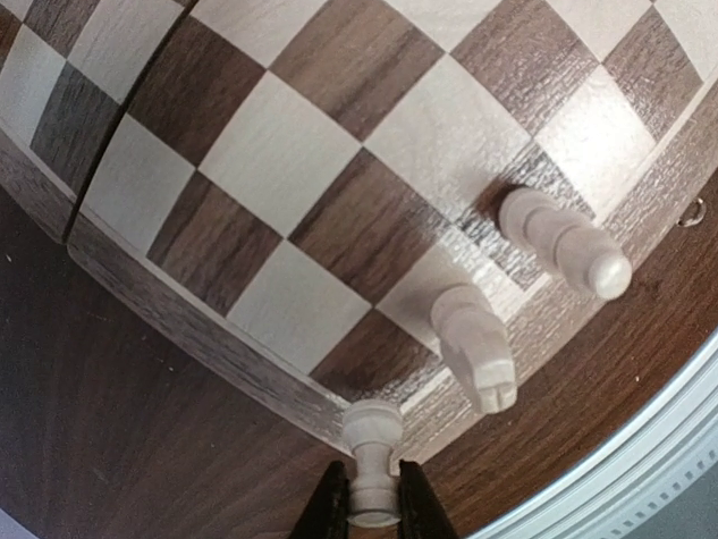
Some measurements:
Checking the spot at pixel (512, 111) against the spot at pixel (588, 414), the one with less depth is the spot at pixel (512, 111).
Checking the spot at pixel (413, 213) against the spot at pixel (100, 437), the one with less depth is the spot at pixel (413, 213).
Checking the spot at pixel (641, 403) against the spot at pixel (575, 200), the one with less depth is the spot at pixel (575, 200).
By my estimate, the spot at pixel (386, 338) is 10.7cm from the camera.
